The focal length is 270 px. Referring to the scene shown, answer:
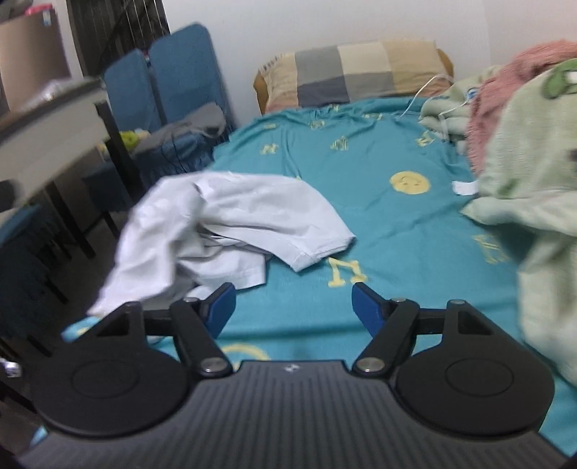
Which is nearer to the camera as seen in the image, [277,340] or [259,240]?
[277,340]

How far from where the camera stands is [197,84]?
3.793 ft

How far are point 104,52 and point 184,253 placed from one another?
1.875 metres

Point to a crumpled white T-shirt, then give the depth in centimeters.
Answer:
(216, 224), 29.8 centimeters

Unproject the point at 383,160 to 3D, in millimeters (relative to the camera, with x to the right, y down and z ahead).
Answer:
(170, -122, 476)

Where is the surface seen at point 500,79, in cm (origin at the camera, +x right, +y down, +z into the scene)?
(41.5, -29.2, 35.5)

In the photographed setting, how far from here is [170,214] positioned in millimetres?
269

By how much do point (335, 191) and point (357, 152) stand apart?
154 mm

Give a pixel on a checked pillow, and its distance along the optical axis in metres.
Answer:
(353, 72), 0.808 metres

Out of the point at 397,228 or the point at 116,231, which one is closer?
the point at 397,228

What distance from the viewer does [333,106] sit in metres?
0.789

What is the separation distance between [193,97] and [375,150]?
107.6 centimetres

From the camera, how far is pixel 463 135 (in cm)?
44.4

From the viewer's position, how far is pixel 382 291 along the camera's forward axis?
0.245 meters

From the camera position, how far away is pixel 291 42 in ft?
3.287

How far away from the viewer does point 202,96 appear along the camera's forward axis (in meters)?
1.190

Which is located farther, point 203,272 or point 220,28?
point 220,28

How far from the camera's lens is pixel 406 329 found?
73 mm

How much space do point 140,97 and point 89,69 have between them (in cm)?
77.5
